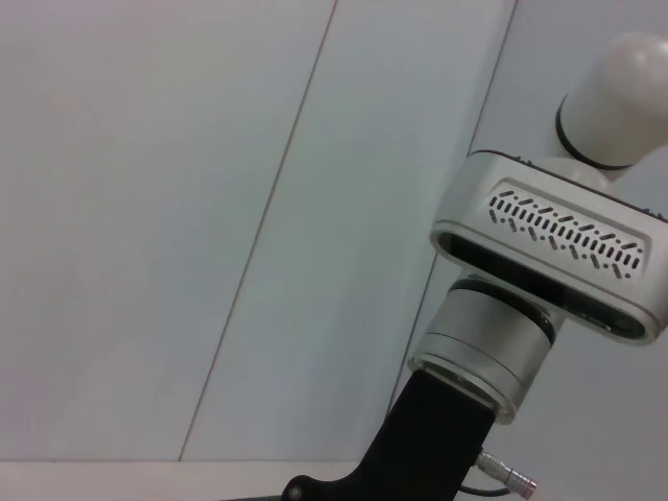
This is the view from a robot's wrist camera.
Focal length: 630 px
Question: Say which is more distant from the camera: pixel (19, 91) or pixel (432, 129).
Answer: Pixel (432, 129) is the farther one.

Question: camera to pixel (117, 455) distance pls
Answer: About 59.4 centimetres from the camera.

Question: Which is further off, pixel (247, 275) or pixel (60, 18)?
Answer: I'd go with pixel (247, 275).

Question: Of pixel (23, 303) and pixel (554, 486), is the latter farther from the camera? Yes or no?
Answer: yes

Question: Distance, pixel (60, 18) to pixel (23, 303)?
Answer: roughly 21.3 centimetres

